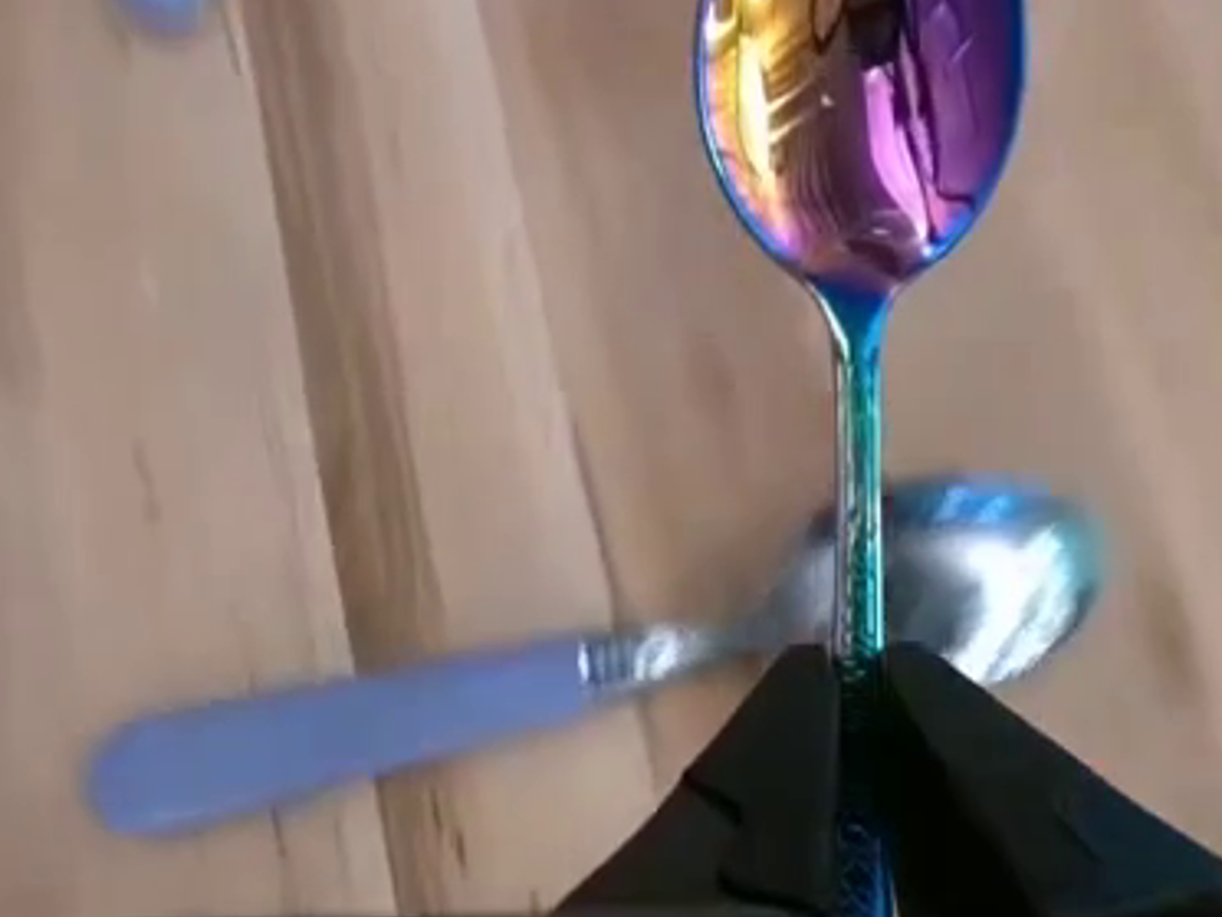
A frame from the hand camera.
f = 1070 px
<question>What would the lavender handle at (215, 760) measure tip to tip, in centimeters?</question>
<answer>8.5 cm end to end.</answer>
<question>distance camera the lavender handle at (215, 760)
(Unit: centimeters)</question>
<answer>It's 17.0 cm away.</answer>
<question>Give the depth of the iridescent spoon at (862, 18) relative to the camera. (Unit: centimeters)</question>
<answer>I'd estimate 10.6 cm.</answer>
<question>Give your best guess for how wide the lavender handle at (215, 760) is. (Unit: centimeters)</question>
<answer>Somewhere near 1.5 cm.</answer>
